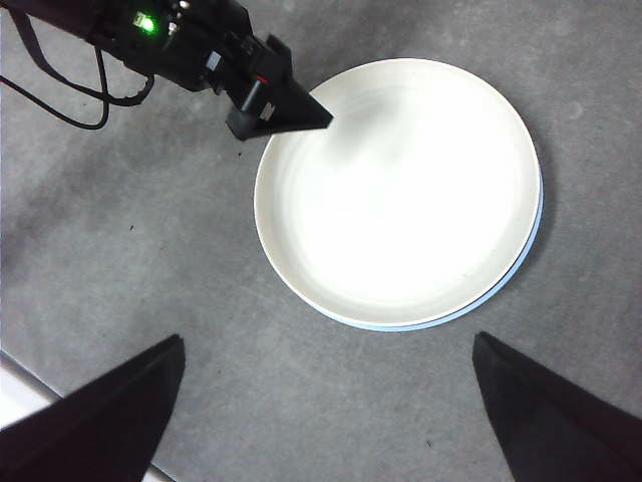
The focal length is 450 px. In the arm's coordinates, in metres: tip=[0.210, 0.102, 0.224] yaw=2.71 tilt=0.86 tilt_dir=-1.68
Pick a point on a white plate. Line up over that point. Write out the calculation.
White plate: pixel (396, 191)
Spot straight below the gripper: (432, 408)
Error right in the picture ≈ -0.012 m
Error up in the picture ≈ 0.158 m
Picture right, in the arm's axes = (cos(yaw), sin(yaw)) = (cos(2.71), sin(2.71)) = (-0.908, 0.418)
Picture up, in the arm's axes = (-sin(yaw), cos(yaw)) = (-0.418, -0.908)
Move = error right × picture right + error up × picture up = -0.012 × (-0.908, 0.418) + 0.158 × (-0.418, -0.908) = (-0.055, -0.148) m
Goal = tip + move = (0.210, 0.102) + (-0.055, -0.148) = (0.155, -0.046) m
Length of the move = √((-0.055)² + (-0.148)²) = 0.158 m
Lined up to begin with (within 0.02 m)? 0.158 ≥ 0.02, so no
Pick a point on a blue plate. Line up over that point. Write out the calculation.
Blue plate: pixel (522, 254)
Spot straight below the gripper: (432, 408)
Error right in the picture ≈ 0.068 m
Error up in the picture ≈ 0.090 m
Picture right, in the arm's axes = (cos(yaw), sin(yaw)) = (cos(2.71), sin(2.71)) = (-0.908, 0.418)
Picture up, in the arm's axes = (-sin(yaw), cos(yaw)) = (-0.418, -0.908)
Move = error right × picture right + error up × picture up = 0.068 × (-0.908, 0.418) + 0.090 × (-0.418, -0.908) = (-0.099, -0.053) m
Goal = tip + move = (0.210, 0.102) + (-0.099, -0.053) = (0.111, 0.049) m
Length of the move = √((-0.099)² + (-0.053)²) = 0.112 m
Lined up to begin with (within 0.02 m)? 0.112 ≥ 0.02, so no
